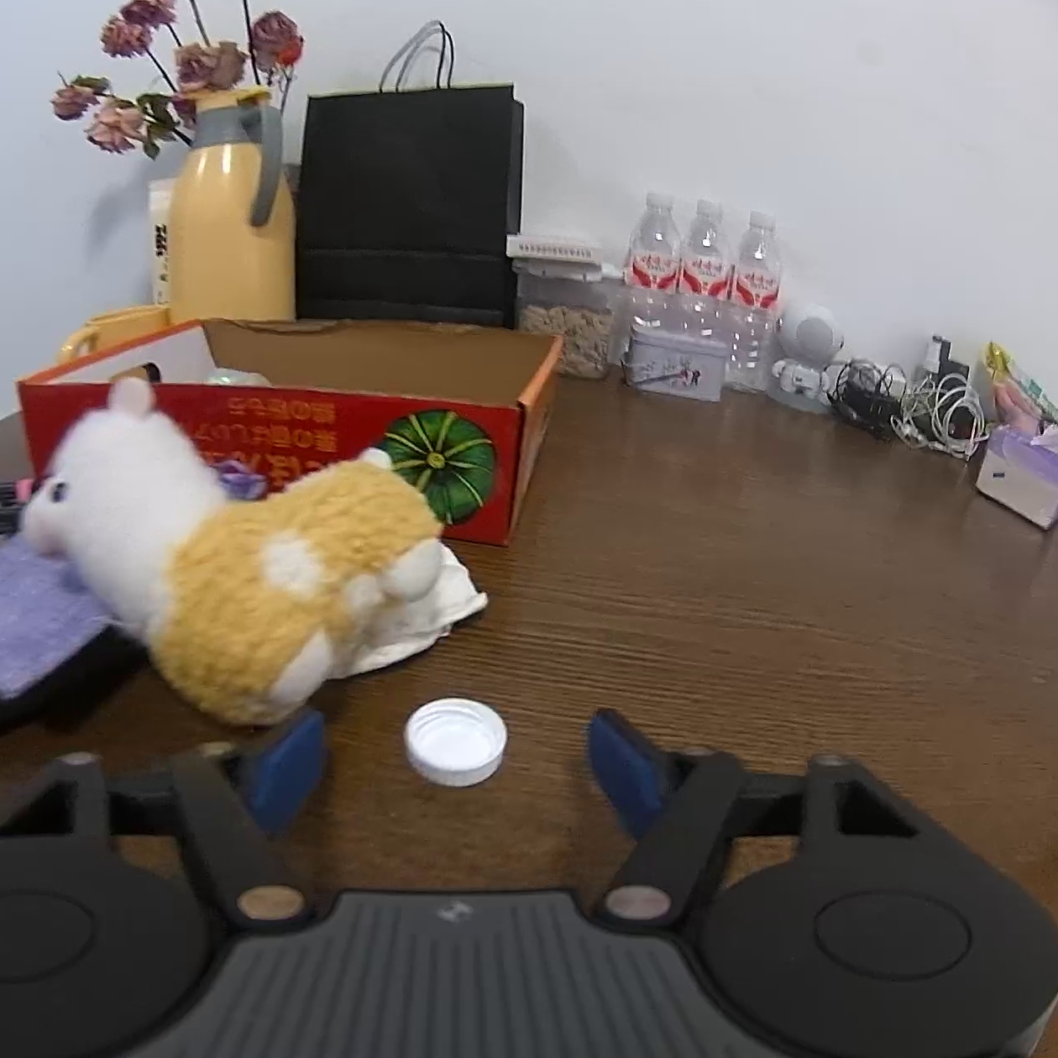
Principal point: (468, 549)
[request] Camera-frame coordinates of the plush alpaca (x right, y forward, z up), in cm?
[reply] (-6.1, 16.5, 0.7)
